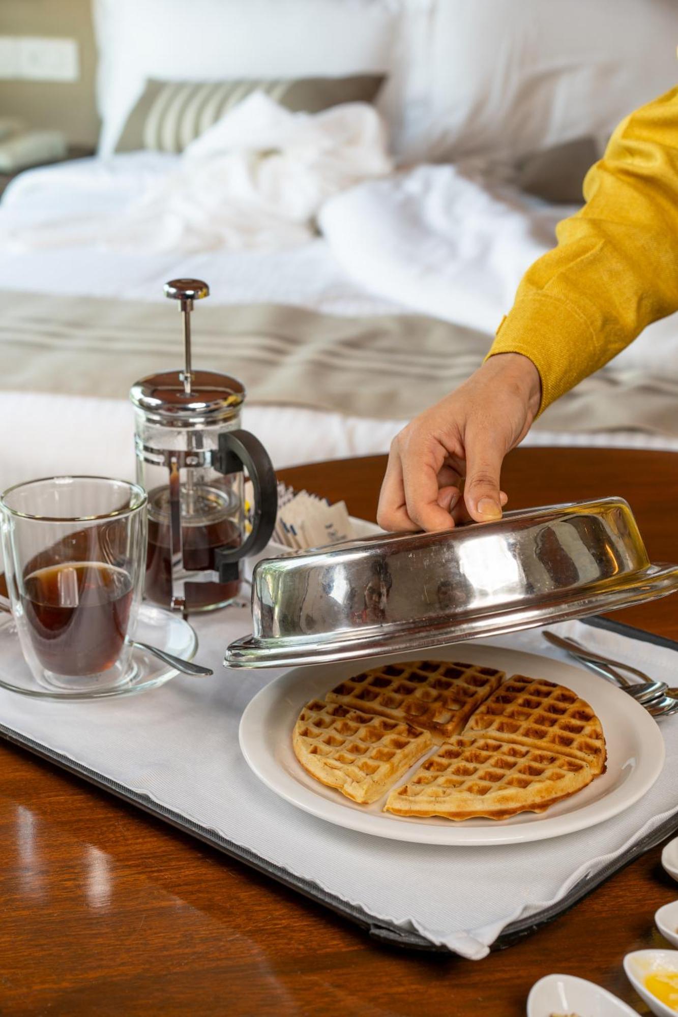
> What's the as-the-crow-flies distance from the striped cushion at (214, 98) to the glass french press at (200, 477), in cm? Return JSON.
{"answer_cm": 208}
> If I drew a straight line from the white plate at (527, 826) to the surface at (349, 16), how long would it be, in cm? Return JSON.
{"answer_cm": 253}
> What depth would a depth sensor at the camera report for the striped cushion, in cm? Return JSON.
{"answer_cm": 316}
> Which is further into the scene, the glass french press or the white plate at (527, 826)? Return JSON.
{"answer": "glass french press"}
> Which is at less depth: the surface at (578, 292) or the surface at (334, 65)? Return JSON.
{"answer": "surface at (578, 292)"}
